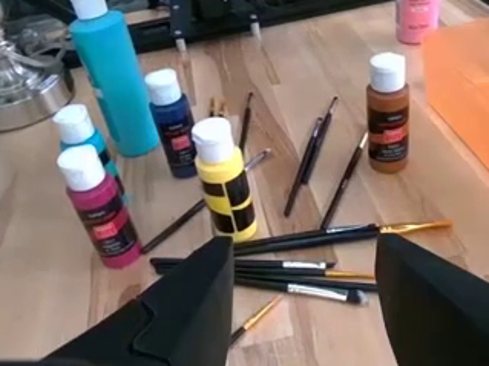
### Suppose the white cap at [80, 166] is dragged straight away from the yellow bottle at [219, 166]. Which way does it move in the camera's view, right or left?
left

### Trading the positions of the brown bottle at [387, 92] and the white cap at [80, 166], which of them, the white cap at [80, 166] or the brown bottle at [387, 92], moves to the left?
the brown bottle

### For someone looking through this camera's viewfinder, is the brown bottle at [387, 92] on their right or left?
right

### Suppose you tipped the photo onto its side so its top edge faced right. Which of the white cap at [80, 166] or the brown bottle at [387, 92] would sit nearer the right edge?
the brown bottle

